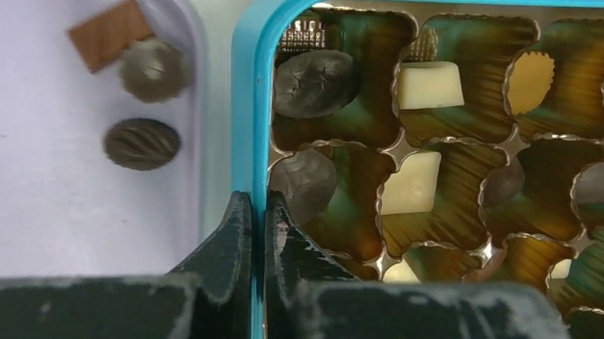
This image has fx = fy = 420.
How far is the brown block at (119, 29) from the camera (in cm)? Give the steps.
True span: about 3.2 cm
Edges: (79, 52), (143, 16)
Span in pixels = sqrt((143 - 79)^2 + (52 - 16)^2) = 73 px
Depth = focal length * true span / span in pixels = 420 * 3.2 / 73 = 18.4 cm
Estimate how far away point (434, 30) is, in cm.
15.9
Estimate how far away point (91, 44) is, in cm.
18.2
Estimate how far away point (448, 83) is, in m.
0.161
